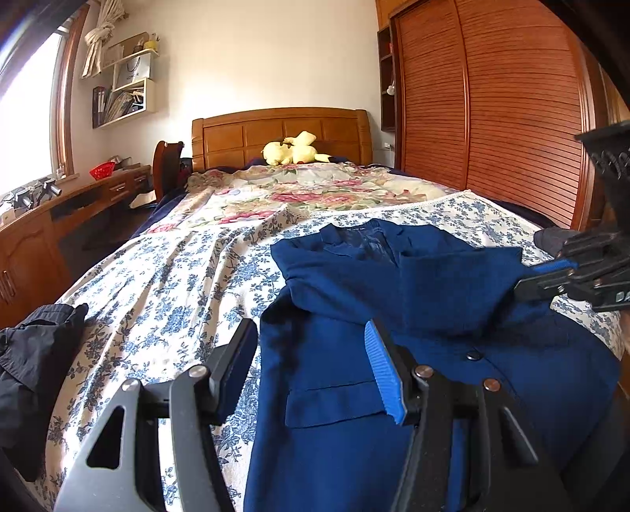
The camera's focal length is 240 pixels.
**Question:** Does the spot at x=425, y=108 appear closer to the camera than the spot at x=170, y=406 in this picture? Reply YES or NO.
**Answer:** NO

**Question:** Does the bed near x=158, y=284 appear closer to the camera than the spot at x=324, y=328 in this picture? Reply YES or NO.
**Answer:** NO

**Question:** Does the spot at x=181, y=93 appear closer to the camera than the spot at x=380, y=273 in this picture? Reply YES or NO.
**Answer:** NO

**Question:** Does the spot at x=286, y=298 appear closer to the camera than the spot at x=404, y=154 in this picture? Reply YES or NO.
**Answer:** YES

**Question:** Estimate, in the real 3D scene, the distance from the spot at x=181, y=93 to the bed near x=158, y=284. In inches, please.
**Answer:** 74.8 inches

